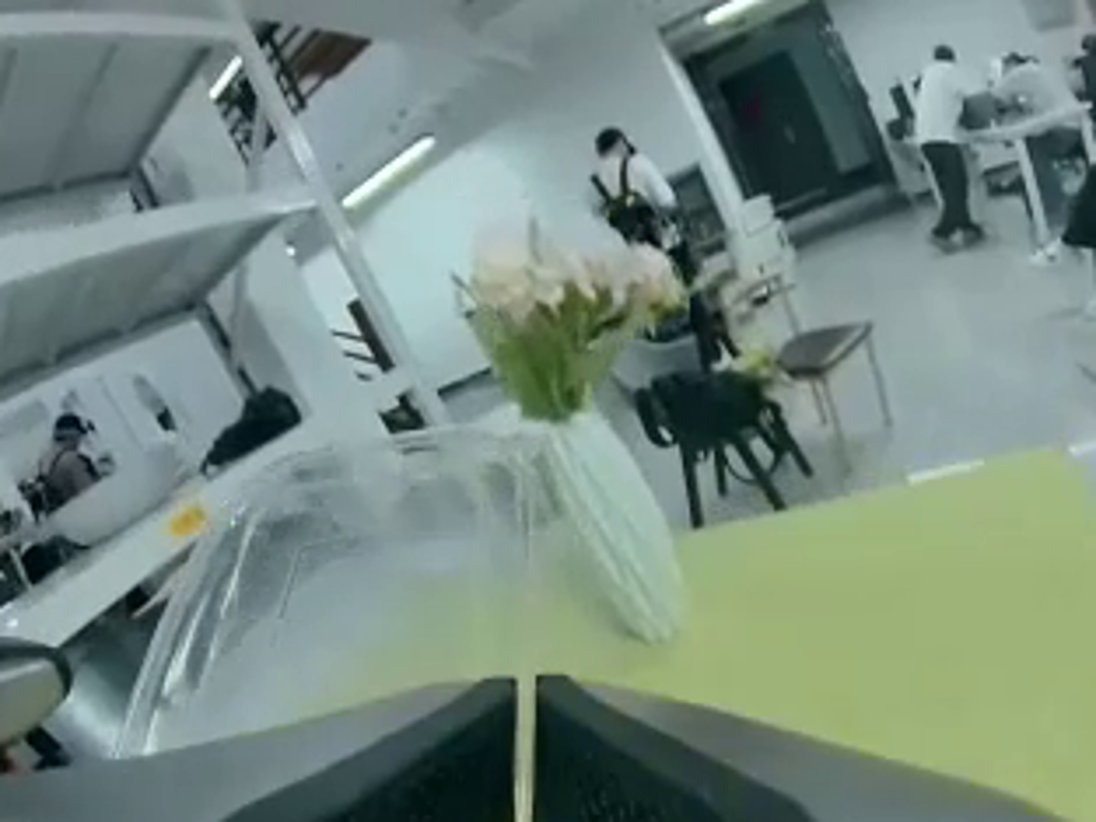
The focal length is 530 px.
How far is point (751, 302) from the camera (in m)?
4.13
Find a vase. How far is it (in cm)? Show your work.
Position in the image: (628, 550)
Edge pixels: (580, 544), (661, 510)
Size in the image = sqrt((661 - 580)^2 + (544 - 510)^2) = 88 px
Actual size ≈ 6.9 cm
Depth = focal length * actual size / size in the image = 530 * 6.9 / 88 = 41.6 cm
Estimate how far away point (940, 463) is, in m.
1.50
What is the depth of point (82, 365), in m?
1.06
